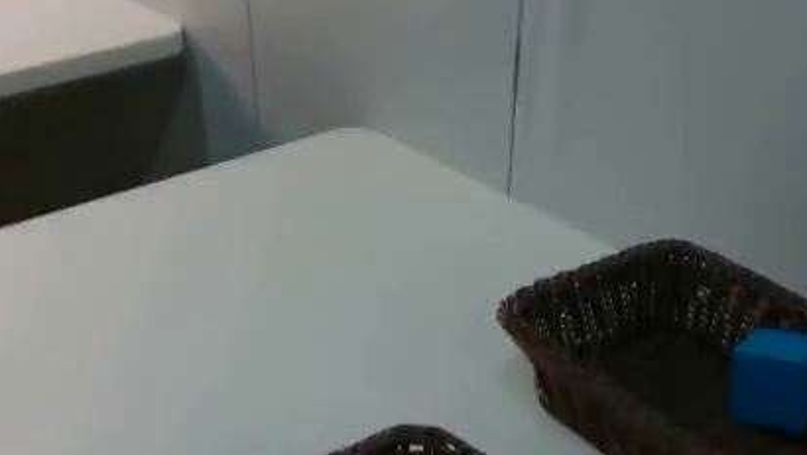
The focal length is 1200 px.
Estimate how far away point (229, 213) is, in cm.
103.6
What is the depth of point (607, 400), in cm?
72.4
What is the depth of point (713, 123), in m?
0.902
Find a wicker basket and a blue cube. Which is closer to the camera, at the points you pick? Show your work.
Wicker basket: at (626, 335), depth: about 86.8 cm
Blue cube: at (780, 369), depth: about 75.7 cm
Comparison: 75.7 < 86.8
Closer: blue cube
